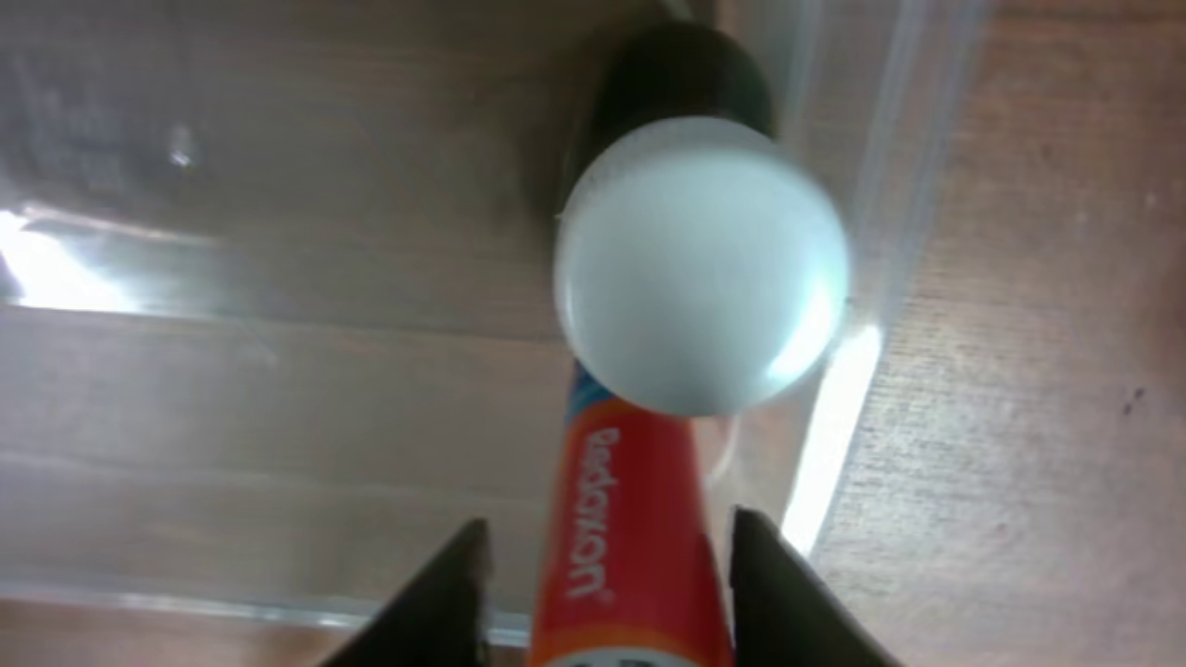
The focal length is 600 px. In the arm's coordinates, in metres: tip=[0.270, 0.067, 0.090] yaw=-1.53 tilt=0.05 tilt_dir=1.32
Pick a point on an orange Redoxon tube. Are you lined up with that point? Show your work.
Orange Redoxon tube: at (627, 604)
Spot straight below the gripper: (605, 313)
Offset right in the image ≈ 0.006 m
Offset up in the image ≈ 0.013 m (as if seen from straight overhead; perspective puts the point's pixel below the landing spot)
Image right, in the arm's axes = (cos(yaw), sin(yaw)) = (cos(-1.53), sin(-1.53)) = (0.041, -0.999)
Image up, in the arm's axes = (-sin(yaw), cos(yaw)) = (0.999, 0.041)
Move = offset right × image right + offset up × image up = 0.006 × (0.041, -0.999) + 0.013 × (0.999, 0.041) = (0.013, -0.005) m
New position = tip + move = (0.270, 0.067) + (0.013, -0.005) = (0.283, 0.062) m
Length of the move = √(0.013² + (-0.005)²) = 0.014 m
Lined up (within 0.02 m)? 0.014 < 0.02, so yes
